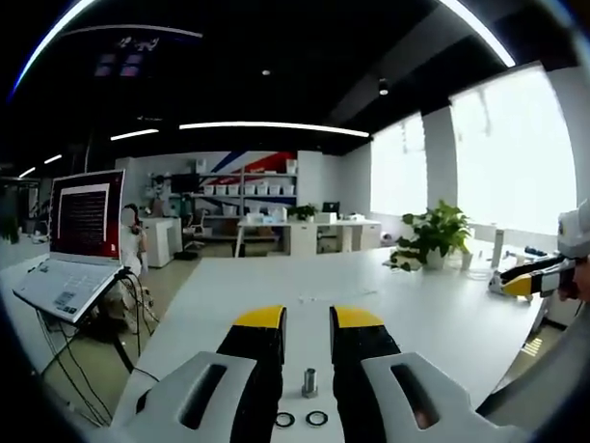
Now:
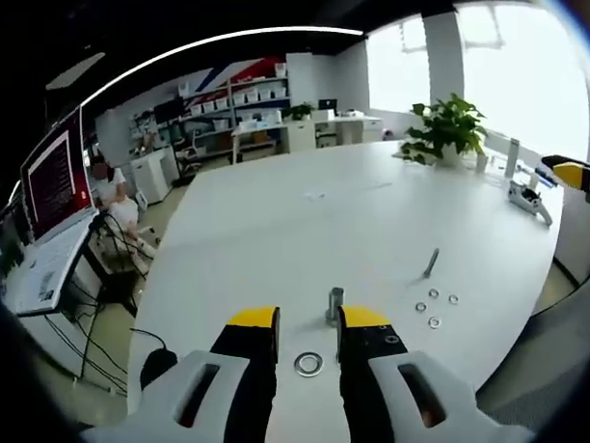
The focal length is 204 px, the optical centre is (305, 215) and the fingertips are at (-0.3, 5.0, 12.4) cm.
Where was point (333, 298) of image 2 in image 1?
[307, 376]
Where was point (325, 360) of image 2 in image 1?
[297, 419]
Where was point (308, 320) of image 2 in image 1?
[287, 391]
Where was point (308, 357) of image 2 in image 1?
[283, 415]
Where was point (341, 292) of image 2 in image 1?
[314, 372]
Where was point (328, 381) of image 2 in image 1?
[297, 433]
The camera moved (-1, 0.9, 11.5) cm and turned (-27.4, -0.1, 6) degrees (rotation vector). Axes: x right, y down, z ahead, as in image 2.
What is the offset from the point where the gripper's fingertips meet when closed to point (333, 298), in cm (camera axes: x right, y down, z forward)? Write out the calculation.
Same point in image 1: (307, 376)
Lens distortion: too large to triangulate
Estimated depth ≈ 23.7 cm
Right of the camera ≈ 3.4 cm
Down from the camera ≈ 10.3 cm
From the fingertips = (right, down, depth) − fingertips = (3.4, 10.3, 23.7) − (-0.3, 5.0, 12.4) = (3.7, 5.3, 11.3) cm
Between the fingers? no
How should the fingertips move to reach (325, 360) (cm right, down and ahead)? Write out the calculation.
Same point in image 1: (297, 419)
Lens distortion: too large to triangulate
Estimated depth ≈ 21.6 cm
Right of the camera ≈ 2.6 cm
Down from the camera ≈ 18.9 cm
From the fingertips = (right, down, depth) − fingertips = (2.6, 18.9, 21.6) − (-0.3, 5.0, 12.4) = (2.9, 13.9, 9.2) cm
Between the fingers? no
